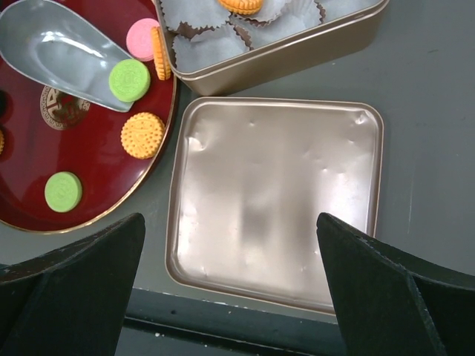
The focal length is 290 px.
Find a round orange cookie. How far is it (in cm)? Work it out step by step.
Pixel: (142, 133)
Opposite edges: (132, 155), (152, 114)
Size in pixels = √((152 - 132)² + (155 - 114)²) = 46 px
Actual size ≈ 4.7 cm
Depth = focal length · actual size / size in pixels = 290 · 4.7 / 46 = 29.6 cm
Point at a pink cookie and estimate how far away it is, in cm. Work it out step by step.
Pixel: (139, 37)
Opposite edges: (137, 59), (145, 18)
Size in pixels = √((145 - 137)² + (59 - 18)²) = 42 px
Actual size ≈ 4.4 cm
Depth = focal length · actual size / size in pixels = 290 · 4.4 / 42 = 30.4 cm
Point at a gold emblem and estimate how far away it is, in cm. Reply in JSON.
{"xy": [63, 110], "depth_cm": 33.5}
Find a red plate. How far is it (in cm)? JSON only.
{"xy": [38, 150], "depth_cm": 33.9}
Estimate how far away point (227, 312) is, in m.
0.29
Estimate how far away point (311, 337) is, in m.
0.27
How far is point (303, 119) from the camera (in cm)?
27.3
